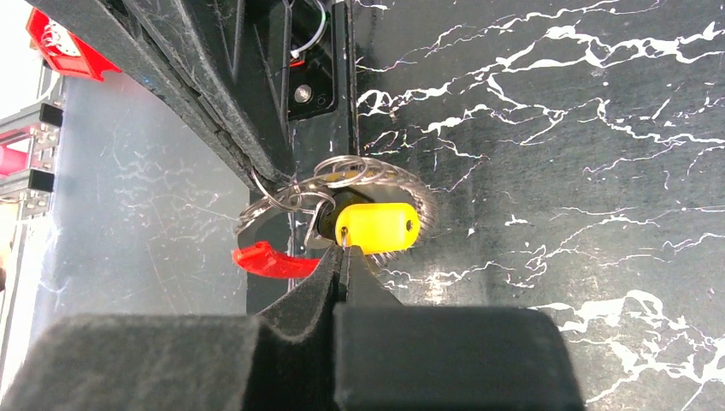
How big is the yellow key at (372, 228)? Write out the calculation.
Actual span ≈ 3.8 cm
Endpoints: (335, 228), (419, 228)
Span in pixels = 419 − 335 = 84 px
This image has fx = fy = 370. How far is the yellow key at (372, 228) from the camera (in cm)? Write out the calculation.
Distance from the camera = focal length × actual span / span in pixels = 370 × 3.8 / 84 = 16.7 cm
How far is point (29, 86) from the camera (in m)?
0.628
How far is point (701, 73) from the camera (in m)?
0.258
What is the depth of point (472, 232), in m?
0.300
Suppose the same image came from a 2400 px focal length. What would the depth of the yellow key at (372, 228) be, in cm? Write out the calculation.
Distance from the camera = focal length × actual span / span in pixels = 2400 × 3.8 / 84 = 108.6 cm
